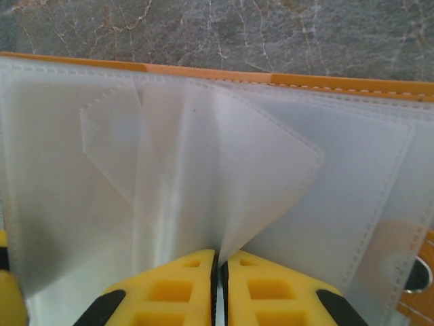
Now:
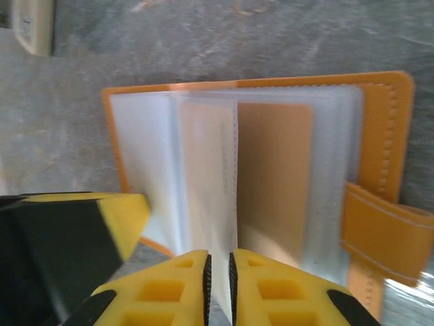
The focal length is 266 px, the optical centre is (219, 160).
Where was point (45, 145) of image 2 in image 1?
out of view
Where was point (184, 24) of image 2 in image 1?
[59, 34]
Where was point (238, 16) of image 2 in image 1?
[111, 31]
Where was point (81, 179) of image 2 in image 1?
out of view
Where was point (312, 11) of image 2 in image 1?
[176, 33]
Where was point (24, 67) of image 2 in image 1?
out of view
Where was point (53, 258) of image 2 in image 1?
out of view
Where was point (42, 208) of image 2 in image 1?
out of view
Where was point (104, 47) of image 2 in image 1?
out of view
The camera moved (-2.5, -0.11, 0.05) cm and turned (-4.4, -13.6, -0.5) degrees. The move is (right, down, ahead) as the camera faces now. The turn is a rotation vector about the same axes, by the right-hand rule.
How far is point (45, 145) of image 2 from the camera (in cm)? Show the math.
Match in image 1: out of view, so can't triangulate
Depth ≈ 26.9 cm
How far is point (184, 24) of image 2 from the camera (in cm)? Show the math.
Match in image 1: (59, 34)
Lens distortion: small
Without the rotation = (59, 34) rotated by (4.4, 13.6, 0.5) degrees = (132, 22)
Parallax in x = 132 - 184 = -52 px
Pixels from centre = 132 - 219 = -87 px
Depth = (focal length × move right - pixels from centre × move ahead) / parallax = (266 × (-2.5) - (-87) × 0.05) / (-52) = (-665 - (-4.35)) / (-52) = -660.65 / (-52) = 12.7 cm
